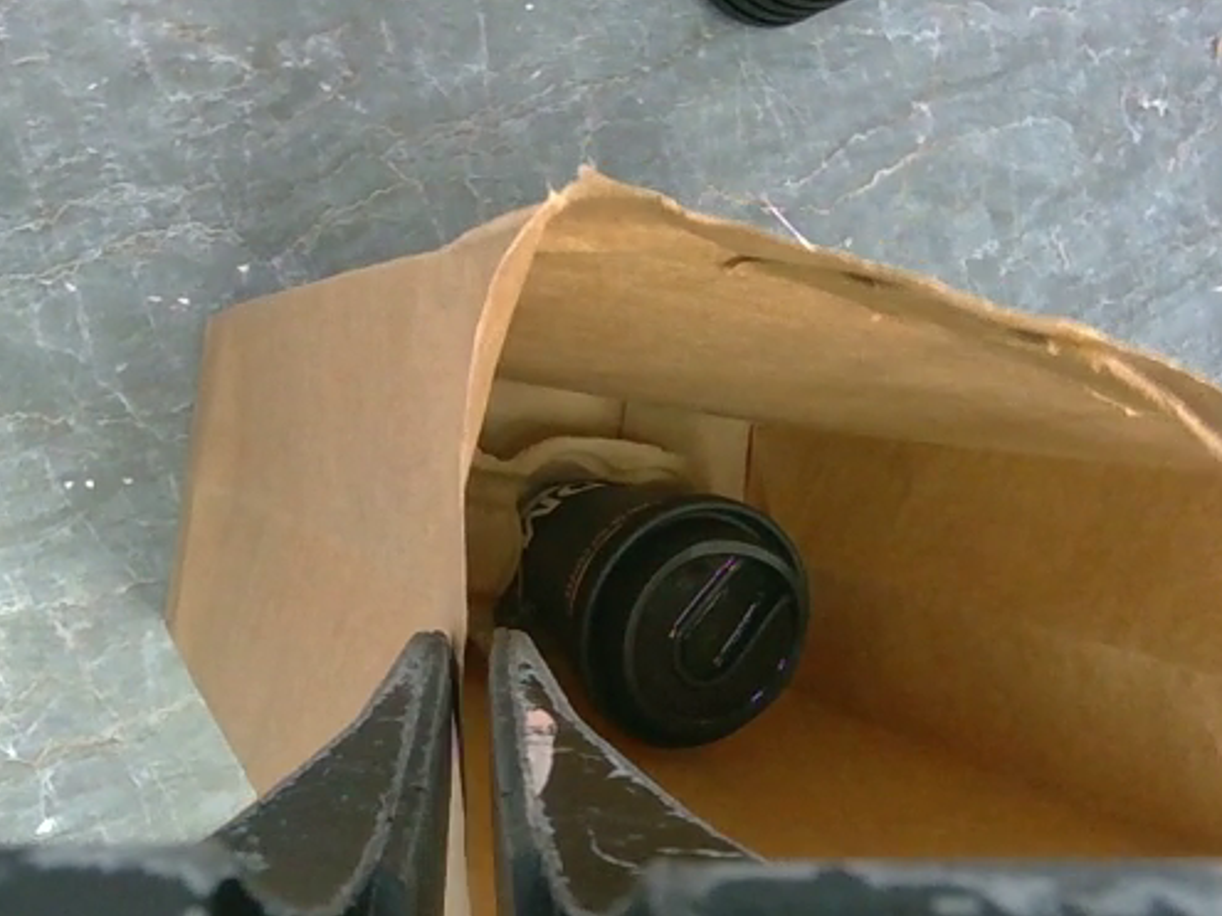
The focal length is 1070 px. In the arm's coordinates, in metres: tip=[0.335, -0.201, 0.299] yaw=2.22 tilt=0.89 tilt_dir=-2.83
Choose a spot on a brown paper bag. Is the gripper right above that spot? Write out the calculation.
Brown paper bag: at (1166, 608)
Spot straight below the gripper: (270, 566)
Offset right in the picture: about 0.231 m
Offset up in the picture: about -0.016 m
Picture right, in the arm's axes = (cos(yaw), sin(yaw)) = (cos(2.22), sin(2.22)) = (-0.605, 0.797)
Picture up, in the arm's axes = (-sin(yaw), cos(yaw)) = (-0.797, -0.605)
Move = offset right * picture right + offset up * picture up = 0.231 * (-0.605, 0.797) + (-0.016) * (-0.797, -0.605) = (-0.127, 0.194) m
New position = tip + move = (0.335, -0.201) + (-0.127, 0.194) = (0.208, -0.007) m
Distance to move = sqrt((-0.127)^2 + 0.194^2) = 0.232 m
Lined up (within 0.02 m)? 0.232 >= 0.02, so no
